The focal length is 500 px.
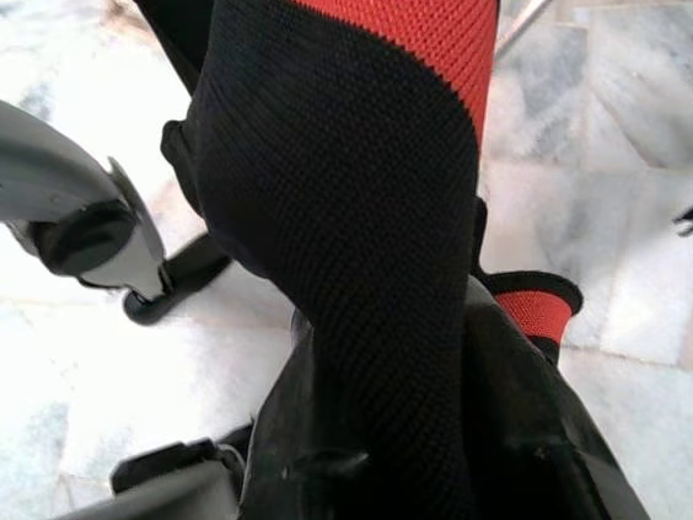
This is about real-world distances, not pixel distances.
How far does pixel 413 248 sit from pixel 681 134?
3.123ft

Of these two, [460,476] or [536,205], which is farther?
[536,205]

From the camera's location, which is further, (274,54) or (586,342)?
(586,342)

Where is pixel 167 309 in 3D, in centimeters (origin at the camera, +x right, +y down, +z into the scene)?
(-26.7, 7.3, 74.6)

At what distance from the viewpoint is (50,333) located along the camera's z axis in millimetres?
791

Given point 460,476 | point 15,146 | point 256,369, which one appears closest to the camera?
point 460,476

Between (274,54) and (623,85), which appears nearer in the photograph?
(274,54)

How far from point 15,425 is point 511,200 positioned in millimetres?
862

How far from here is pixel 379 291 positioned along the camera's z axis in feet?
0.19

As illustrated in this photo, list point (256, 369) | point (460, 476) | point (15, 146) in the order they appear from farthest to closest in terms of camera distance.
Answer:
point (256, 369), point (15, 146), point (460, 476)

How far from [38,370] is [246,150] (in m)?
0.89

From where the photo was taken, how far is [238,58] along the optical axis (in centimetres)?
6.5

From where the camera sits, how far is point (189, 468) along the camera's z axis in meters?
0.36

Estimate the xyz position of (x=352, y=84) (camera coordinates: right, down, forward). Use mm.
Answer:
(1, -20, 57)

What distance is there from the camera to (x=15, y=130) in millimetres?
314

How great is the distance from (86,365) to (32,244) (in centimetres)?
42.6

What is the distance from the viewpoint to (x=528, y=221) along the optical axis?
78.1cm

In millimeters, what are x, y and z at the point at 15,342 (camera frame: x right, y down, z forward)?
(-531, 132, 801)

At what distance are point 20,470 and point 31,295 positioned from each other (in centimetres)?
26.9

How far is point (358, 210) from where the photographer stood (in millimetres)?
57

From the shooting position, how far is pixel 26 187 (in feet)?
1.10

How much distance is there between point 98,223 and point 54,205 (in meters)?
0.05

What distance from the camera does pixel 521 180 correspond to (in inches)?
31.34
